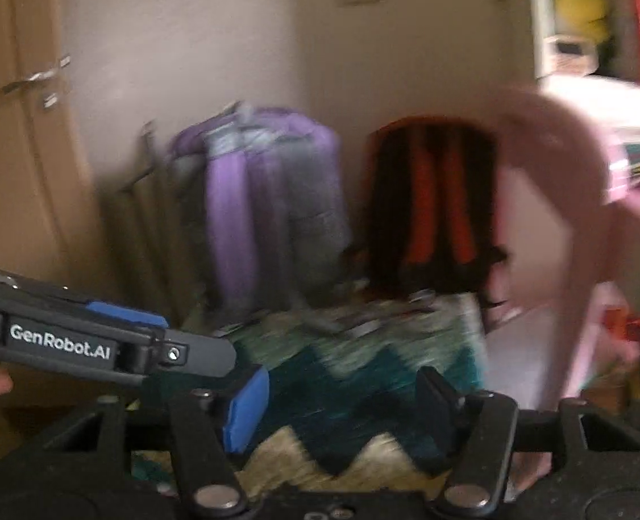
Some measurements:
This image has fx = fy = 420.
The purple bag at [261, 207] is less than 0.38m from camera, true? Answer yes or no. no
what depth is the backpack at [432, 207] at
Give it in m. approximately 0.787m
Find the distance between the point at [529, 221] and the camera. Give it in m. approximately 0.841m
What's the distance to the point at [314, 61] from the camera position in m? approximately 0.805m
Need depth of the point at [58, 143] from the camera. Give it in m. approximately 0.871m
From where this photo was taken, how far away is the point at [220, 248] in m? approximately 0.711m
